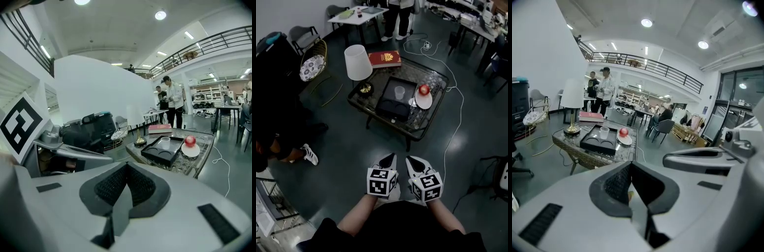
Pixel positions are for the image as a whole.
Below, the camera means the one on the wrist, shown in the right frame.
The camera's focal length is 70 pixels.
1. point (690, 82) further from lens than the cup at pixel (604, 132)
Yes.
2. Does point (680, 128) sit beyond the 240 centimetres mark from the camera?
Yes.
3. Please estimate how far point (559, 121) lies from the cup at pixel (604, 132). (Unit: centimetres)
Approx. 200 centimetres.
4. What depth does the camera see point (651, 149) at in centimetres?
Approx. 184 centimetres.
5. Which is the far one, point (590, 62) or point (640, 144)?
Point (590, 62).
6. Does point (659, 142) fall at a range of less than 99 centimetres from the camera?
No.
